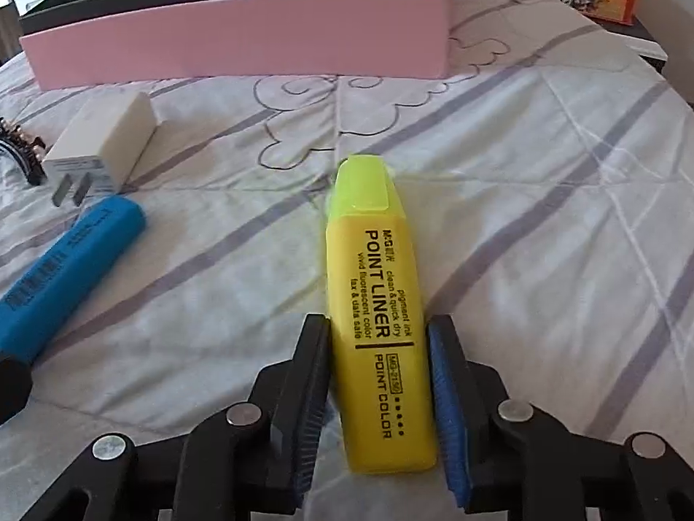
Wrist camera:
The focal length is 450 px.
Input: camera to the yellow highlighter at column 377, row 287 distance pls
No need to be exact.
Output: About 115mm.
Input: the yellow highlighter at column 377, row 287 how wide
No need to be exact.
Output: About 24mm.
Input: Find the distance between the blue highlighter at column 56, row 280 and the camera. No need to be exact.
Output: About 123mm.
